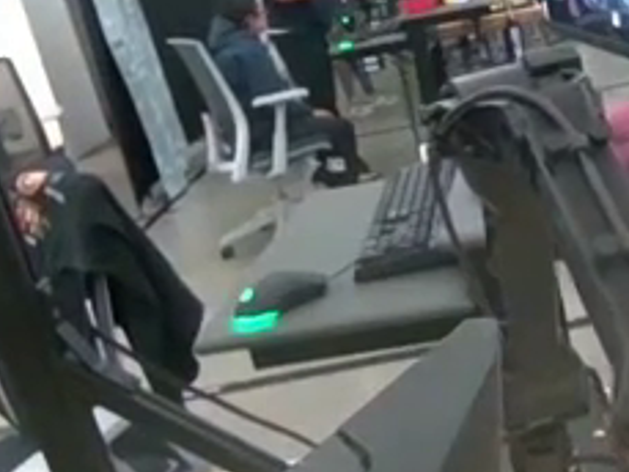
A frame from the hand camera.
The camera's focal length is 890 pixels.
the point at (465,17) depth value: 362.8 centimeters
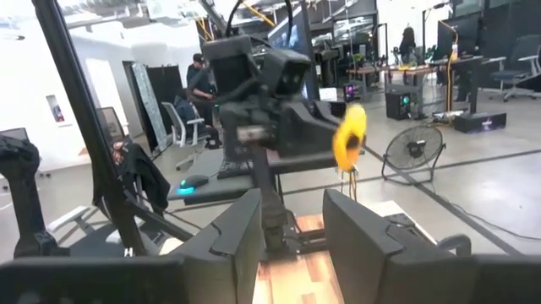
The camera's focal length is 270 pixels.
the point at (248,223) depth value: 7.3 centimeters
